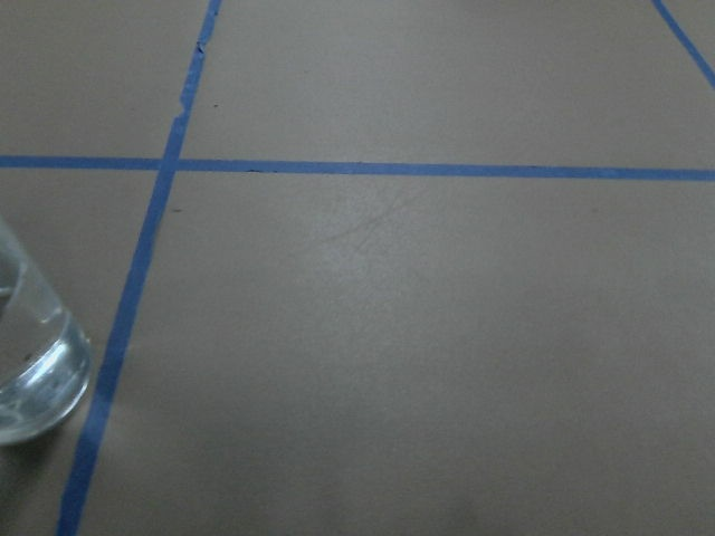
Input: I'd like the distance from the camera to pixel (391,442). [centimeters] Use a full sentence.
Output: Seen from the camera, pixel (391,442) lies at a depth of 22.8 centimetres.
Input: How far from pixel (150,511) is pixel (264,98) in centimeters? Use a full sentence.
Output: The segment joining pixel (264,98) and pixel (150,511) has a length of 26.8 centimetres.
Input: distance from camera to pixel (522,192) in centimeters? Tell me briefly.
Output: The picture puts pixel (522,192) at a depth of 32.4 centimetres.
Input: Depth to pixel (154,218), please. [centimeters] Tell me briefly.
Output: Pixel (154,218) lies at roughly 29.4 centimetres from the camera.
Input: camera to pixel (264,98) distance pls
[centimeters] Tell me briefly.
Output: Pixel (264,98) lies at roughly 36.4 centimetres from the camera.
Input: Is the separation between pixel (150,511) and the camera under 50 centimetres?
Output: Yes
Input: Work out how far pixel (618,210) is from the camera's viewpoint. [centimeters] Tell me briefly.
Output: The camera sees pixel (618,210) at a depth of 32.1 centimetres.
